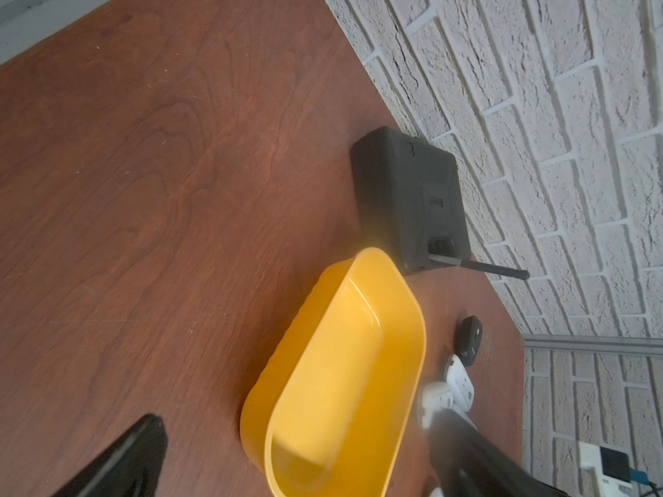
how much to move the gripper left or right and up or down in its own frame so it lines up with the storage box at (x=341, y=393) Right 4.8cm, down 20.2cm
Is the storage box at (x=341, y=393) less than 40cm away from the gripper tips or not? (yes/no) Yes
